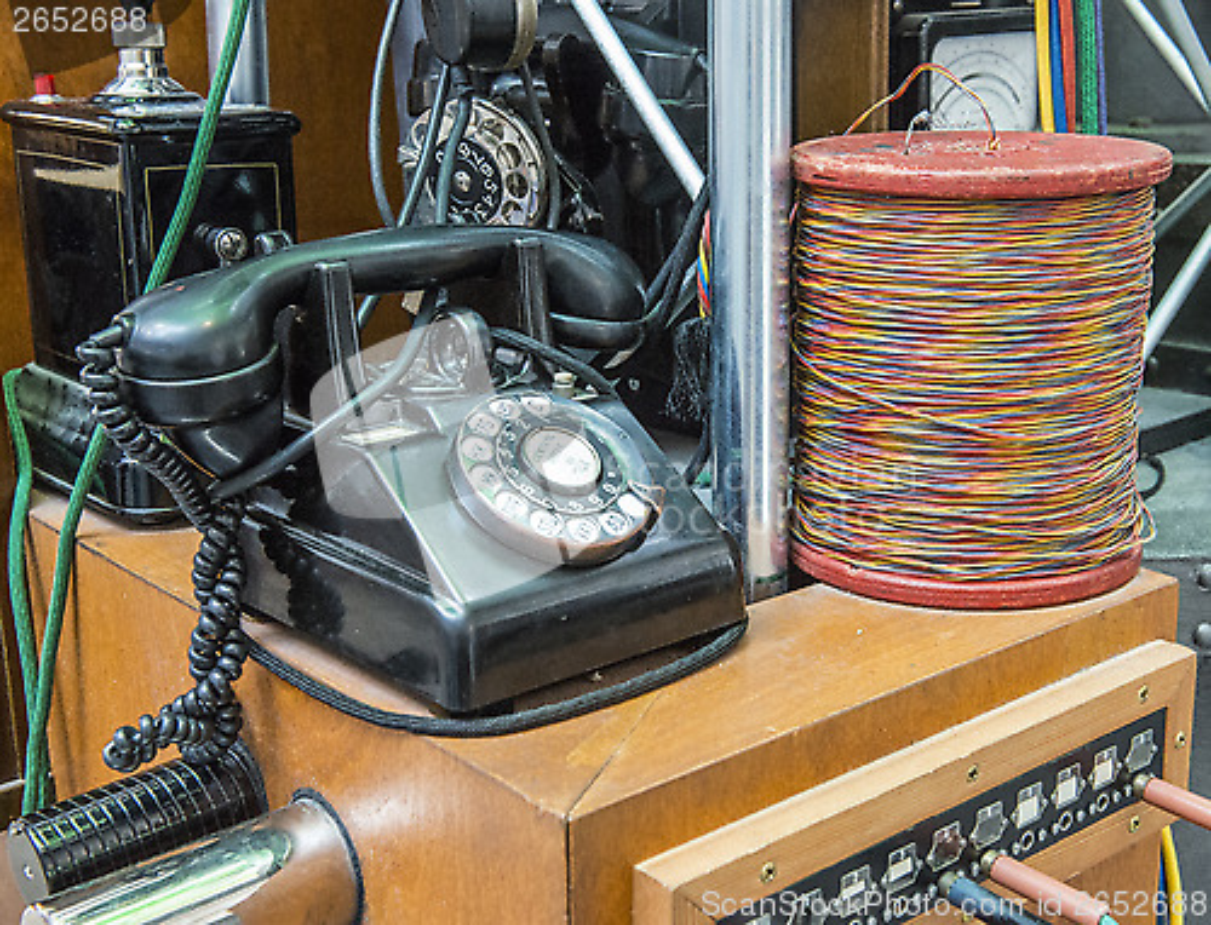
**Not the pixel distance, the real one: how far is the point at x=815, y=468 from the coiled telephone cord near x=214, y=587? A rough figure will do.**
About 26 cm.

**How far does the coiled telephone cord near x=214, y=587 lie from the point of view of this shot? A rough figure will do.**
About 94 cm.

**Does the spool of colorful wire fall at a range of less than 70 cm from the camera?**
No.

**What distance is the point at x=815, y=468 from the camera at? A rough figure will do.**
About 100 cm.

**depth from camera for the point at x=802, y=761
A rough figure will do.**
About 87 cm.

